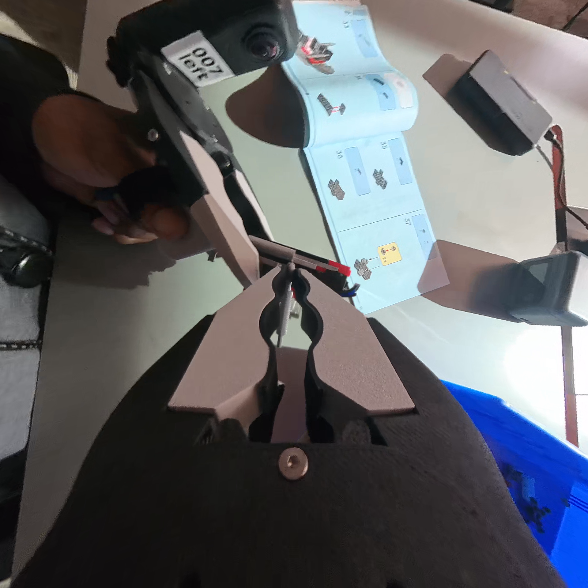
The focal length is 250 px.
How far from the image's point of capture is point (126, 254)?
23.4 centimetres

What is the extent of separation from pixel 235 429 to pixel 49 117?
0.698 feet

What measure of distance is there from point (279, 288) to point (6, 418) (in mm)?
240

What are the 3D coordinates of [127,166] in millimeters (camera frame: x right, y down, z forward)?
(-101, -77, 150)

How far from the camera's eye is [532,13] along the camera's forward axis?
1.489 meters

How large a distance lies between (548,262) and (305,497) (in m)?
0.380

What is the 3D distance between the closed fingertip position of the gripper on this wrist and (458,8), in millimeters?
472

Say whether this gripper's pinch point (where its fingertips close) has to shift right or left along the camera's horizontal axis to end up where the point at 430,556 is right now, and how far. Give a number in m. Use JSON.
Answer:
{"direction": "right", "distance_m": 0.024}

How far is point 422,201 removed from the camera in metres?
0.300

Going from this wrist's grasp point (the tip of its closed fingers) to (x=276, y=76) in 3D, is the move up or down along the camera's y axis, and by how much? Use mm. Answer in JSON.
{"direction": "up", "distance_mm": 229}

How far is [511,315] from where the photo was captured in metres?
0.311

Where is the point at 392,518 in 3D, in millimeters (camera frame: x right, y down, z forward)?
(17, 40, 44)

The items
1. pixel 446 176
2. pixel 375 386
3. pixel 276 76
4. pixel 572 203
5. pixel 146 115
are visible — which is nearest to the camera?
pixel 375 386

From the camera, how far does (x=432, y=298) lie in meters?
0.292

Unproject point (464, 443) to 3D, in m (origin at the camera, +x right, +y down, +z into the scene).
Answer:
(0.040, 0.036, 0.059)

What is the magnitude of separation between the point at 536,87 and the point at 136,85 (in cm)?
51.5

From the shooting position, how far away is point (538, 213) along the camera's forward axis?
333 millimetres

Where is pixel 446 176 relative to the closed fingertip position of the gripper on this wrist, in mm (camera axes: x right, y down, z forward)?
(193, -133, 157)

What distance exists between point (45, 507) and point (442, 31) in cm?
67.4

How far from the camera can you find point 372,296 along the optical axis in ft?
0.909

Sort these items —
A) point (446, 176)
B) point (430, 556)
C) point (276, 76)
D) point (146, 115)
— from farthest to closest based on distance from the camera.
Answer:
point (446, 176) → point (276, 76) → point (146, 115) → point (430, 556)

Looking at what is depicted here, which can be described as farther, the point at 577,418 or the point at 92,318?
the point at 577,418

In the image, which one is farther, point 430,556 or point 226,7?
point 226,7

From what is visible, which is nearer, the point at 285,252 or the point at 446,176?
the point at 285,252

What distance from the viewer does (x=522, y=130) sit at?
12.17 inches

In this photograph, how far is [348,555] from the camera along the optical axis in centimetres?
4.0

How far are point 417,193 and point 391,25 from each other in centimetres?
21.9
